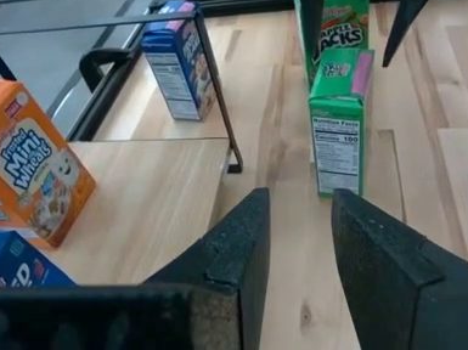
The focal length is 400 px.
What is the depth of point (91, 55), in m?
0.57
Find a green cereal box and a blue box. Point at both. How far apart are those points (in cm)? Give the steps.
Green cereal box: pixel (342, 82), depth ~ 29.6 cm
Blue box: pixel (172, 46), depth ~ 40.4 cm
Gap across the image ~ 16.2 cm
Depth gap = 40.4 - 29.6 = 10.8 cm
Total distance = sqrt(gap across the image**2 + depth gap**2) = sqrt(16.2**2 + 10.8**2) = 19.5 cm
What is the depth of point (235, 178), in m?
0.41
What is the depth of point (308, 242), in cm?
34.3
